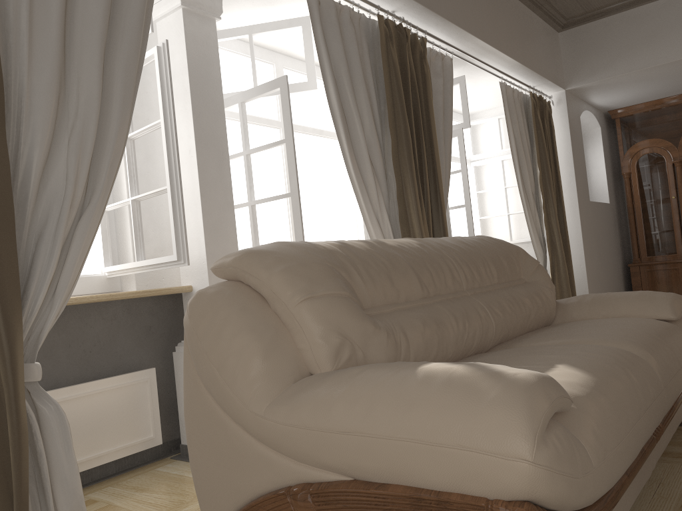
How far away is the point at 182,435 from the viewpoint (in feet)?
9.10

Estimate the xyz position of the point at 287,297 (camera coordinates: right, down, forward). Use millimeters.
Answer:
(-140, 110, 1539)

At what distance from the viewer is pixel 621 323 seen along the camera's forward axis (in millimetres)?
2270

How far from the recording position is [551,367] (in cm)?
156

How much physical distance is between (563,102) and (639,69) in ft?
2.23

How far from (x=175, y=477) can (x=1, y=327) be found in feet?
3.91

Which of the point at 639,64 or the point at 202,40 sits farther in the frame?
the point at 639,64

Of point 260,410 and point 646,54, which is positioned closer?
point 260,410

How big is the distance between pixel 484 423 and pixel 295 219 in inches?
78.2

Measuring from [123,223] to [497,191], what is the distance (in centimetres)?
422

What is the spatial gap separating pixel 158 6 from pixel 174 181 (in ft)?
3.27

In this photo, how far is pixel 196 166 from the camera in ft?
8.90

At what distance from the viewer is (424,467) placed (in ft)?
3.67

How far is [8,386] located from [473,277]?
159cm

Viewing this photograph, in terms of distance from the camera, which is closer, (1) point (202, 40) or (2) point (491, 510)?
(2) point (491, 510)

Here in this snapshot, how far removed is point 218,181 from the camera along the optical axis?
2.80 meters

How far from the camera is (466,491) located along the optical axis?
1080 millimetres

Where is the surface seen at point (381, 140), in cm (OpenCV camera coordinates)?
(23, -64, 330)

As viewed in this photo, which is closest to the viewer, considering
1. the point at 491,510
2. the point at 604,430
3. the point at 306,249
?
the point at 491,510

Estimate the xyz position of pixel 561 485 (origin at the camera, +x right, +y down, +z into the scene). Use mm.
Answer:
(388, 405, 1040)

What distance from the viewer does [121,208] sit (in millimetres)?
2850

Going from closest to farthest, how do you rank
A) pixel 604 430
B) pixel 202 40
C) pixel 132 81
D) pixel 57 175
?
pixel 604 430
pixel 57 175
pixel 132 81
pixel 202 40

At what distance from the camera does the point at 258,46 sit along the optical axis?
12.5ft
